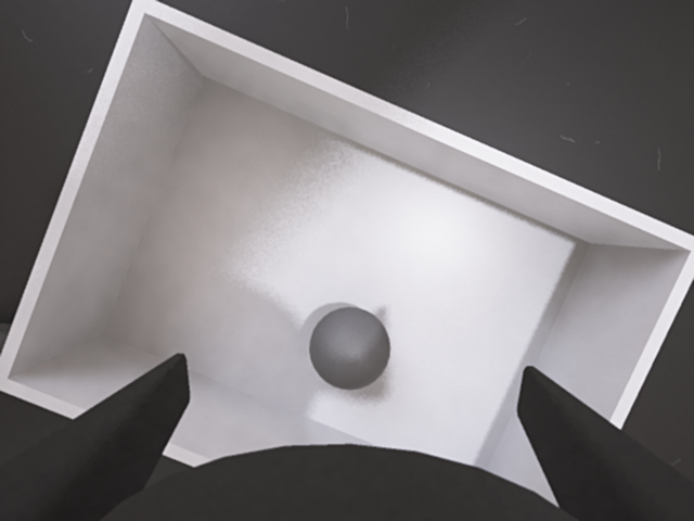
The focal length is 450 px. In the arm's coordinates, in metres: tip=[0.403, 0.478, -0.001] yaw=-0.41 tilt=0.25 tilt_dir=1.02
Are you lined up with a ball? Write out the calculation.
Ball: pixel (349, 348)
Spot straight below the gripper: (348, 322)
Gap right in the picture ≈ 0.001 m
Gap up in the picture ≈ -0.009 m
Picture right, in the arm's axes = (cos(yaw), sin(yaw)) = (cos(-0.41), sin(-0.41)) = (0.917, -0.399)
Picture up, in the arm's axes = (-sin(yaw), cos(yaw)) = (0.399, 0.917)
Move = gap right · picture right + gap up · picture up = 0.001 · (0.917, -0.399) + (-0.009) · (0.399, 0.917) = (-0.003, -0.009) m
Goal = tip + move = (0.403, 0.478) + (-0.003, -0.009) = (0.400, 0.469) m
Distance to move = √((-0.003)² + (-0.009)²) = 0.009 m
Lined up (within 0.02 m)? 0.009 < 0.02, so yes
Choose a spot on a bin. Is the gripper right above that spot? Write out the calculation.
Bin: pixel (307, 223)
Spot straight below the gripper: (348, 322)
Gap right in the picture ≈ -0.022 m
Gap up in the picture ≈ 0.046 m
Picture right, in the arm's axes = (cos(yaw), sin(yaw)) = (cos(-0.41), sin(-0.41)) = (0.917, -0.399)
Picture up, in the arm's axes = (-sin(yaw), cos(yaw)) = (0.399, 0.917)
Move = gap right · picture right + gap up · picture up = -0.022 · (0.917, -0.399) + 0.046 · (0.399, 0.917) = (-0.002, 0.051) m
Goal = tip + move = (0.403, 0.478) + (-0.002, 0.051) = (0.401, 0.529) m
Distance to move = √((-0.002)² + 0.051²) = 0.051 m
Lined up (within 0.02 m)? 0.051 ≥ 0.02, so no
